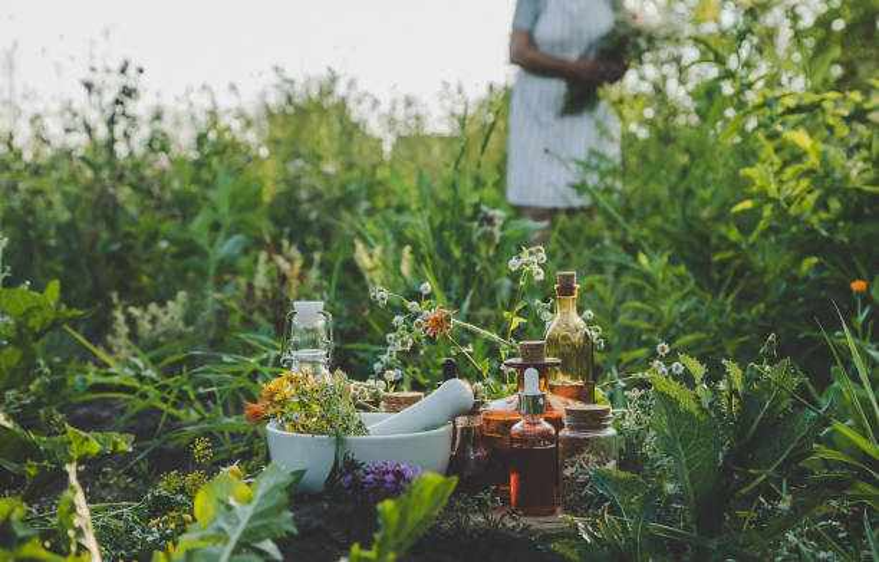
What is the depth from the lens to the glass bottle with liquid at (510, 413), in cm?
218.4
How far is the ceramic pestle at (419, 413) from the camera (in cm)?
214.1
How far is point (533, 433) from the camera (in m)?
2.104
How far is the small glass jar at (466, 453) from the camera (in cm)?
224.4
